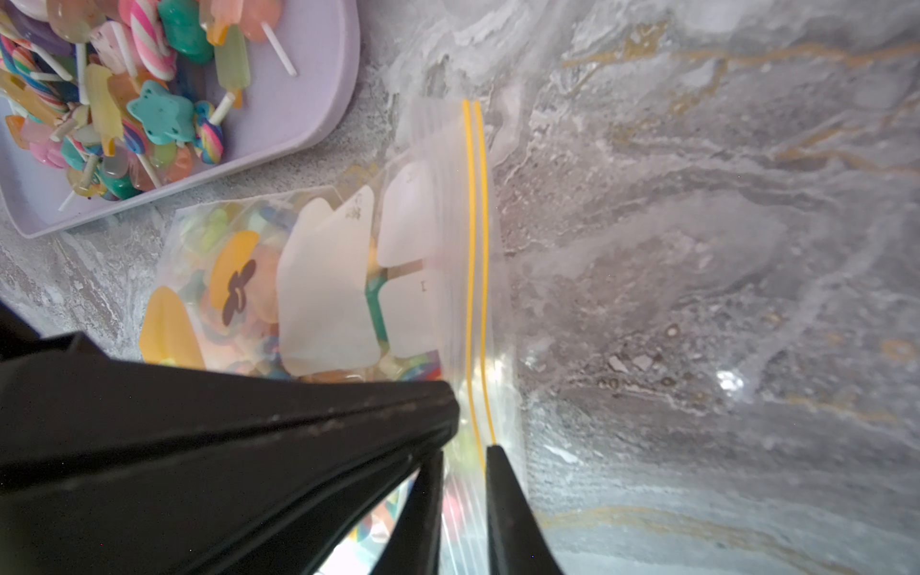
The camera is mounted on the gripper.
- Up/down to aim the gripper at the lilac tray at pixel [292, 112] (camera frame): up
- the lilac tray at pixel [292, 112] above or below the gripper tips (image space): above
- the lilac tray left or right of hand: left
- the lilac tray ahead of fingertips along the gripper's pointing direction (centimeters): 8.9
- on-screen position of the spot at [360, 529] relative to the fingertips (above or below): below
